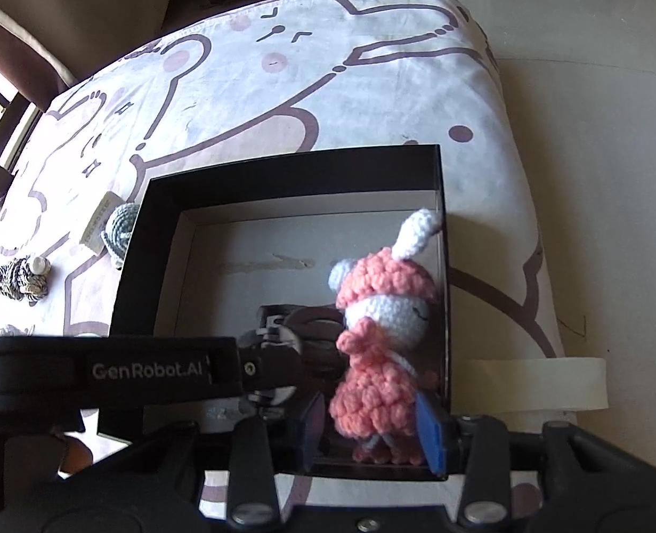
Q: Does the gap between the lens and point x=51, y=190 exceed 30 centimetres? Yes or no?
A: yes
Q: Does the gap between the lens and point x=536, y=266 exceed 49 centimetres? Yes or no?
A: no
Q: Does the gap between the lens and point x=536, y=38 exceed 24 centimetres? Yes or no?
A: yes
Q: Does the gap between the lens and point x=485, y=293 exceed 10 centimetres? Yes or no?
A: yes
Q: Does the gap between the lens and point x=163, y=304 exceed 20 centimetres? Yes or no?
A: yes
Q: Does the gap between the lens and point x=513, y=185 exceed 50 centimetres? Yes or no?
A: no
